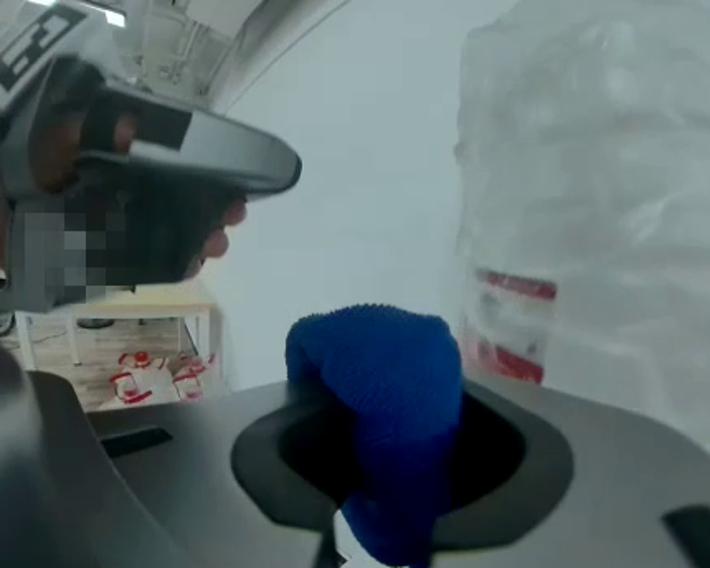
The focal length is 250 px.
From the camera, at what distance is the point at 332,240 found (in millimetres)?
577

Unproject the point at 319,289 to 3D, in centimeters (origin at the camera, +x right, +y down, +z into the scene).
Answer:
(-8.6, 1.4, 61.5)

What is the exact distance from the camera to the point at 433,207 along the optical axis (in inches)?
14.74

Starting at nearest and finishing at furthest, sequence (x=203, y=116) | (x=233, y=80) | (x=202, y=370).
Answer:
1. (x=203, y=116)
2. (x=202, y=370)
3. (x=233, y=80)

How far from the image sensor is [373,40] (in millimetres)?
497

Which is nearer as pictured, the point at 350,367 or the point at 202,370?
the point at 350,367

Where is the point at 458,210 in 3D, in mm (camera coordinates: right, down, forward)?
(154, -109, 342)

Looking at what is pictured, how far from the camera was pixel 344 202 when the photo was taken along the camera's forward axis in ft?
1.801

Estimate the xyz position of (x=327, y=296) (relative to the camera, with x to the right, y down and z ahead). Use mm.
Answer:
(-63, 29, 591)

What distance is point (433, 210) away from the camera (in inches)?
14.74

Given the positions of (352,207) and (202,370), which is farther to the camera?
(202,370)

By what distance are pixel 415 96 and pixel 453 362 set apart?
0.517 metres

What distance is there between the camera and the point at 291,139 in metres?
0.769

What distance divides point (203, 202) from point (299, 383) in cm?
8.2

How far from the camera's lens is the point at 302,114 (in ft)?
2.393

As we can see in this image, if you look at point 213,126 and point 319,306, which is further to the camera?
point 319,306

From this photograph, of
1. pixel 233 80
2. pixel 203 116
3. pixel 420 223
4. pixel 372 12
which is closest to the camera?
pixel 203 116

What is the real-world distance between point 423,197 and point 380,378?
374mm

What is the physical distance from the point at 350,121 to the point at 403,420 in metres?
0.649

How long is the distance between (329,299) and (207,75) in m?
3.650

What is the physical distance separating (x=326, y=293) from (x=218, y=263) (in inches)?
38.44

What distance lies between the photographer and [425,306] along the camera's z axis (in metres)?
0.391

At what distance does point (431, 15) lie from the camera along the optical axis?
35.9cm
